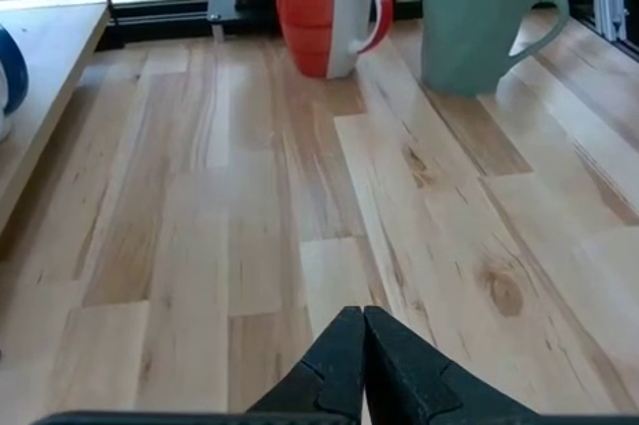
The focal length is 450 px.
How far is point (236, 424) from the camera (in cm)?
3.5
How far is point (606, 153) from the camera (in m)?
0.334
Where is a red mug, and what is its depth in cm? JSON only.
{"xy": [324, 25], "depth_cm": 37.7}
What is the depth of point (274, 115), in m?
0.381
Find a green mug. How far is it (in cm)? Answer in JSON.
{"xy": [470, 26], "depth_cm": 35.2}
